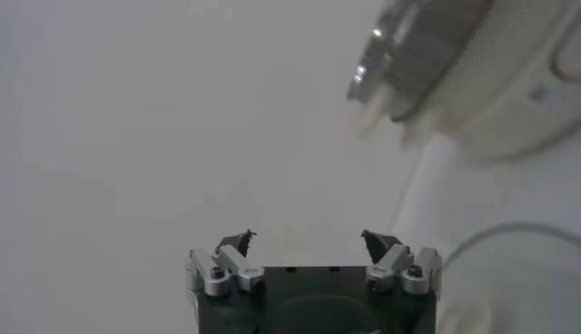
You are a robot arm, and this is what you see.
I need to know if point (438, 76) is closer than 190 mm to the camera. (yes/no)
No.
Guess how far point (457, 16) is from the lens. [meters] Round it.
About 0.26 m.
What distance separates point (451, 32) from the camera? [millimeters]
About 264 mm.
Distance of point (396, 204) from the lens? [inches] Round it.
About 25 in.
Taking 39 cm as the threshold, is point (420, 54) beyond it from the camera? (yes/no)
No.
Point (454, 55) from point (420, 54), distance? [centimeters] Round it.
About 3 cm.
